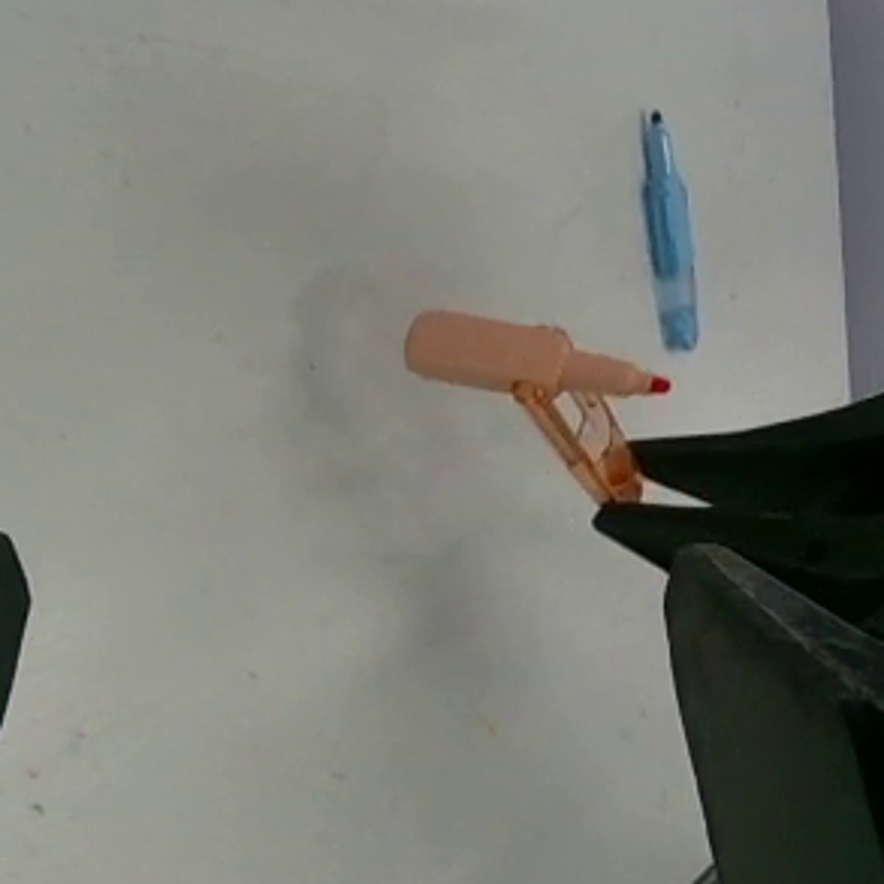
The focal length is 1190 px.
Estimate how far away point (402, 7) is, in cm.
42.1
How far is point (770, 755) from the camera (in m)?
0.109
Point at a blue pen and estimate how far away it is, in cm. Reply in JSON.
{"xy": [668, 236], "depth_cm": 56.6}
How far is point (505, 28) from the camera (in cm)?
47.3
